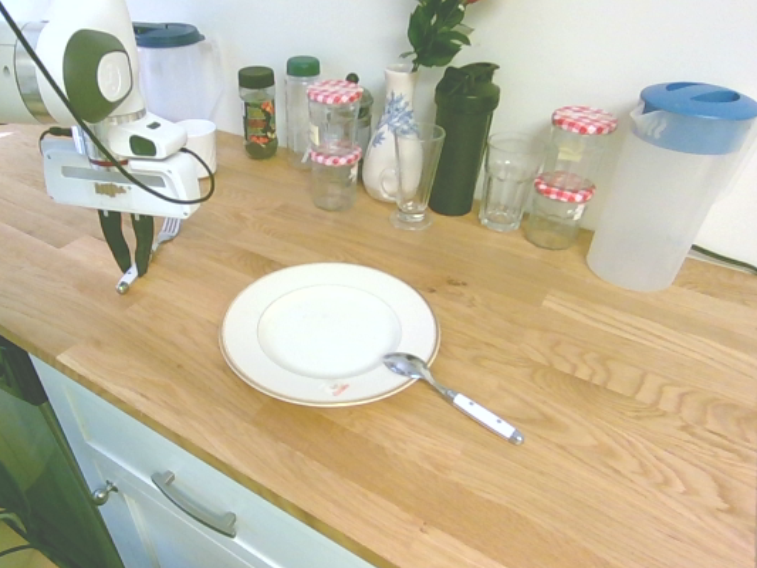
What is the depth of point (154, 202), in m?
0.685
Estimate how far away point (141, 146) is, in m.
0.634
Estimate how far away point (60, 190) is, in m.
0.711
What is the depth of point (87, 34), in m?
0.520
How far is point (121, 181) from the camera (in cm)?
68.1
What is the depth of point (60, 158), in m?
0.686
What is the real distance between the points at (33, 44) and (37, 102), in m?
0.050
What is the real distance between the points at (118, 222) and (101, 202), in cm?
3.9
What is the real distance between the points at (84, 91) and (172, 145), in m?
0.132
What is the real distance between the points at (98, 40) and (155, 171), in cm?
16.2
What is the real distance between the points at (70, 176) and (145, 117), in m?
0.127
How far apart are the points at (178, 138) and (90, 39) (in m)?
0.152
